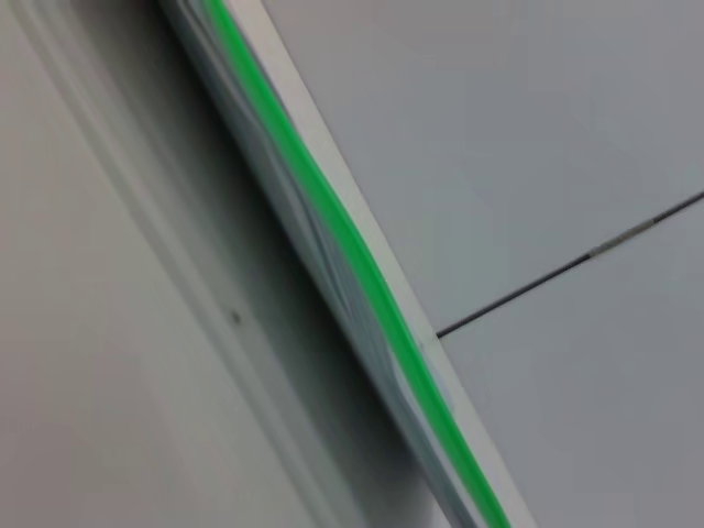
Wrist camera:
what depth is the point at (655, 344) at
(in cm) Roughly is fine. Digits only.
44
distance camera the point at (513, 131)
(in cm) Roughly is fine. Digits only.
44
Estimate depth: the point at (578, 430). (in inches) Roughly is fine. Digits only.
18
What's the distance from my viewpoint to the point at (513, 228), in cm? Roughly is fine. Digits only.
44
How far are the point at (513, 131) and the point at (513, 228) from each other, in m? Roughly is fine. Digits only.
0.06
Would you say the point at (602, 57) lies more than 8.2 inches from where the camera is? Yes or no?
yes
